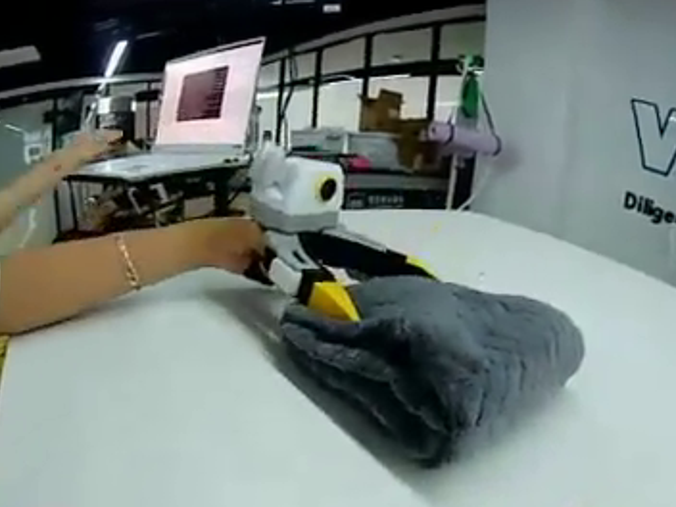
I'd like the distance from the camera to the folded grey towel @ <434, 352>. (in metres) -> 0.21m
I'd like the distance from the camera to the spot at pixel <559, 135>. (in metres) -> 2.47m
I'd like the distance from the camera to the spot at pixel <490, 22>. (in metres) -> 2.64m
I'd like the distance from the camera to the spot at pixel <638, 181>. (in metres) -> 2.14m
I'd like the distance from the camera to the spot at pixel <379, 54>. (in metres) -> 4.37m
I'd like the distance from the camera to the spot at pixel <440, 317>. (in metres) -> 0.24m
Of the spot at pixel <400, 206> and the spot at pixel <377, 415>, which sits deeper in the scene? -> The spot at pixel <400, 206>
